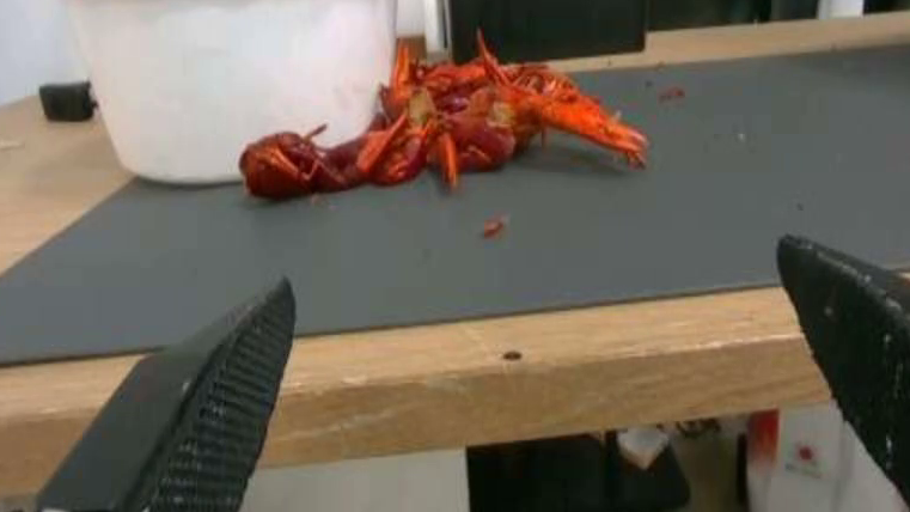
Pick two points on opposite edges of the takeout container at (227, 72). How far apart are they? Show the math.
True size ≈ 18.4 cm
Opposite edges: (92, 82), (392, 60)
Size in the image = √((392 - 92)² + (82 - 60)²) = 301 px
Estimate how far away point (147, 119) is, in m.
0.346
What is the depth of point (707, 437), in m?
1.360
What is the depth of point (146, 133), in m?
0.351
